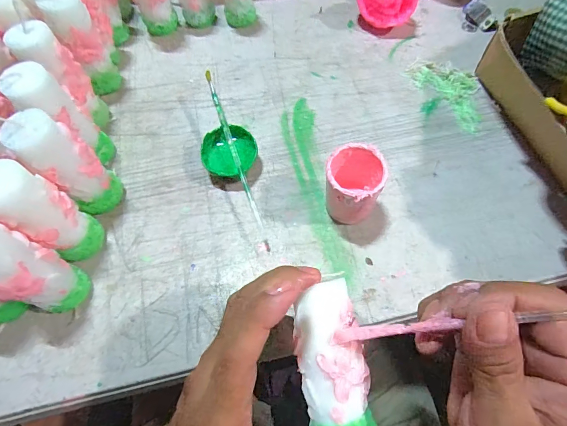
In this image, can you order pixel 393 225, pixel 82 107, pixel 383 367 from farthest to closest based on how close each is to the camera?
pixel 383 367 > pixel 82 107 > pixel 393 225

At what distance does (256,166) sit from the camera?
36.0 cm

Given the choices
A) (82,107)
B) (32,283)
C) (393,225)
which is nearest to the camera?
(32,283)

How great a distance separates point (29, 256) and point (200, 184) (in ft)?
0.498

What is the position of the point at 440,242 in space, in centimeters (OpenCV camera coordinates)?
(14.5, 2.7, 31.4)

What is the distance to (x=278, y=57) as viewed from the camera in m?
0.433

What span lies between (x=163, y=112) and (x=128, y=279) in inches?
7.57

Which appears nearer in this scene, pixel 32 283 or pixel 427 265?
pixel 32 283

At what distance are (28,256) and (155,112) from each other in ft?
0.696

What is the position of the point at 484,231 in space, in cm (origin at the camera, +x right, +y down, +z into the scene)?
(19.0, 1.8, 31.9)

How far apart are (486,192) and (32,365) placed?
0.431m

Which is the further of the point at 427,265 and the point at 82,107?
the point at 82,107

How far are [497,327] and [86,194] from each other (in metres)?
0.325

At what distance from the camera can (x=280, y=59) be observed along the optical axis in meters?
0.432

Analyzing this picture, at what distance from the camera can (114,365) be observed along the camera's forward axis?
0.943 ft

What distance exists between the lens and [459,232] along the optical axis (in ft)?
1.045

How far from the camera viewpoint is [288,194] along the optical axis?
34.5 cm

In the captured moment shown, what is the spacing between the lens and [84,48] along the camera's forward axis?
14.40 inches

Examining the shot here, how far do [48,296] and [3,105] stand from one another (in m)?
0.177

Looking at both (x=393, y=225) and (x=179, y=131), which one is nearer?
(x=393, y=225)

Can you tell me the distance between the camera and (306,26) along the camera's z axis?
1.512 feet

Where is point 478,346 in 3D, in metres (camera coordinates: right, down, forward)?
(0.093, 0.063, 0.160)

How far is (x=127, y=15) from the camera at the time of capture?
47.7 cm
